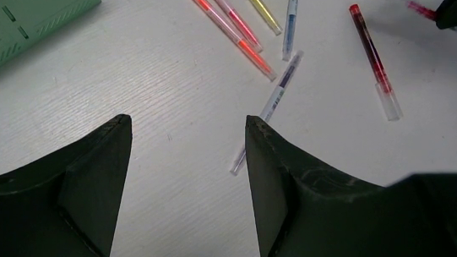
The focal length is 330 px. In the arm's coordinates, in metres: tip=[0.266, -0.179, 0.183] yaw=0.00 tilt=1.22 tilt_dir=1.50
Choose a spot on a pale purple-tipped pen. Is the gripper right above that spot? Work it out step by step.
Pale purple-tipped pen: at (269, 106)
Spot straight below the gripper: (156, 161)
Gap right in the picture ≈ 0.113 m
Gap up in the picture ≈ 0.057 m
Picture right, in the arm's axes = (cos(yaw), sin(yaw)) = (cos(0.00), sin(0.00)) = (1.000, 0.000)
Picture up, in the arm's axes = (-sin(yaw), cos(yaw)) = (0.000, 1.000)
Move = gap right × picture right + gap up × picture up = 0.113 × (1.000, 0.000) + 0.057 × (0.000, 1.000) = (0.113, 0.057) m
Goal = tip + move = (0.266, -0.179) + (0.113, 0.057) = (0.379, -0.122) m
Length of the move = √(0.113² + 0.057²) = 0.127 m
Lined up (within 0.02 m)? 0.127 ≥ 0.02, so no
